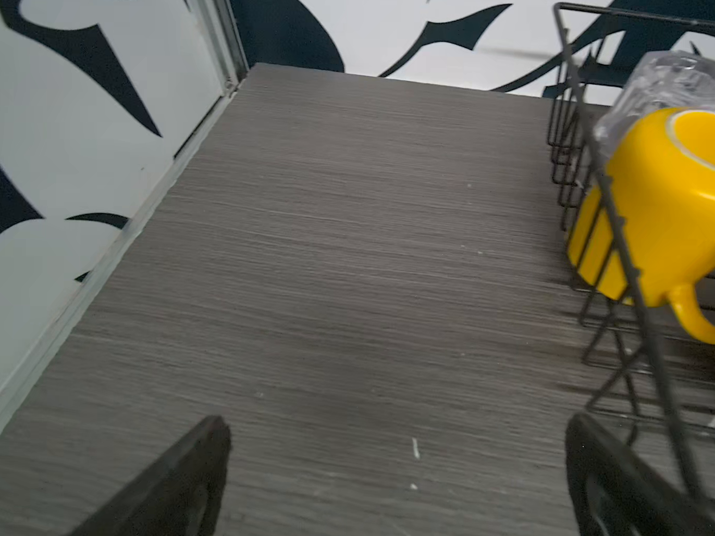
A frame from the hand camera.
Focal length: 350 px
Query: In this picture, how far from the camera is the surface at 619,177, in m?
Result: 0.18 meters
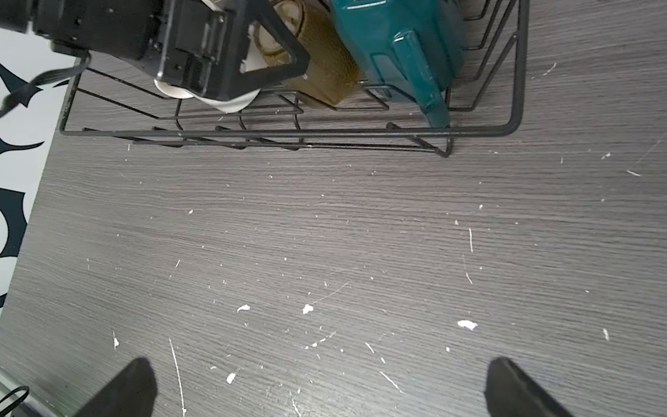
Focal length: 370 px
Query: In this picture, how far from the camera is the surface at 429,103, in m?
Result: 0.24 meters
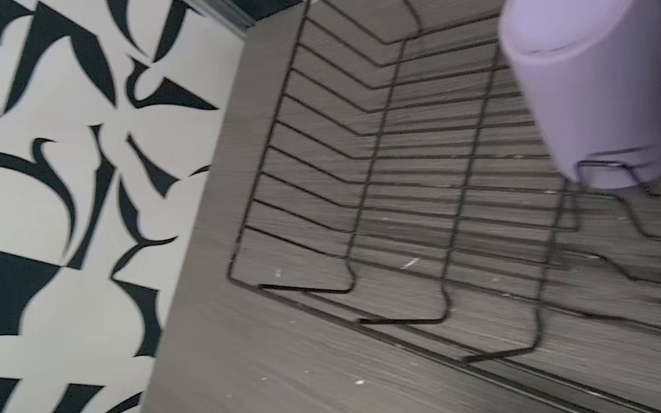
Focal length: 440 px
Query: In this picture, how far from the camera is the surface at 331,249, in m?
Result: 0.48 meters
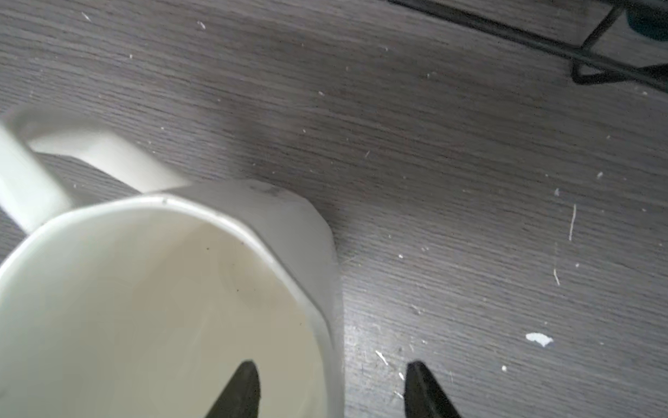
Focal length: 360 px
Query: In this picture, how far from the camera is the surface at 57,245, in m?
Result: 0.09 meters
